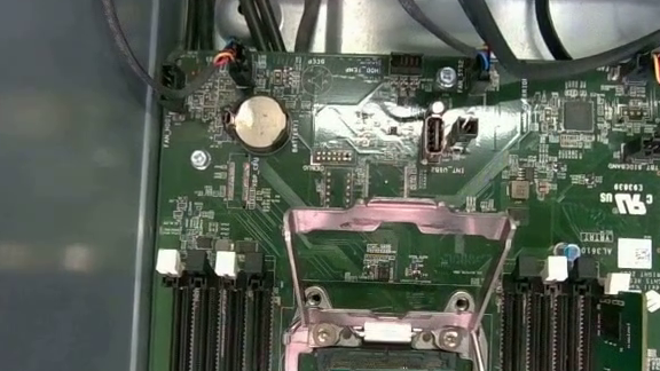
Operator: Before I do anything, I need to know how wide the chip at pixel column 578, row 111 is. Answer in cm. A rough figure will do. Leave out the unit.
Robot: 1
